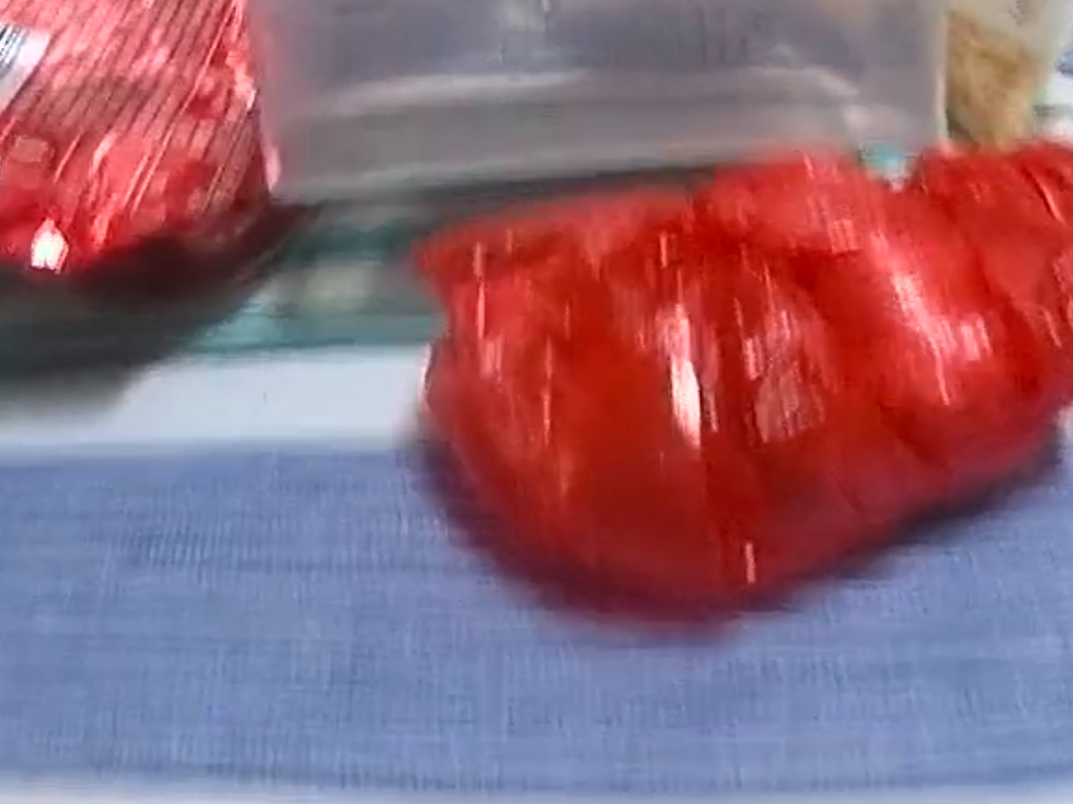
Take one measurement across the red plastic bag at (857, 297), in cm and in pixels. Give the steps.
Actual size: about 4.0 cm
Edge pixels: (828, 156), (905, 523)
Apparent size = sqrt((905 - 828)^2 + (523 - 156)^2) = 375 px
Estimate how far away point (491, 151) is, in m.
0.14
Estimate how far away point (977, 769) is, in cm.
12.6
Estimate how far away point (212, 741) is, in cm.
12.6
